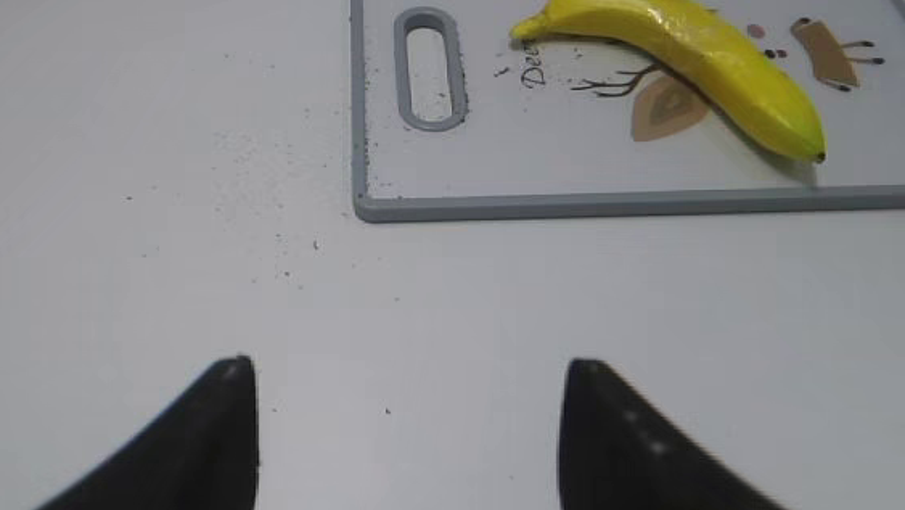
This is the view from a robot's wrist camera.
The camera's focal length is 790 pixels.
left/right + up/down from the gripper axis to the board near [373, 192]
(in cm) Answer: Left by 1.6 centimeters, down by 6.7 centimeters
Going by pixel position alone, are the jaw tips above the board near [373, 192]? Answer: No
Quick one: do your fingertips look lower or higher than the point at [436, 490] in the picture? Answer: Higher
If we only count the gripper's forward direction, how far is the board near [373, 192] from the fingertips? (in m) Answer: Approx. 0.297 meters
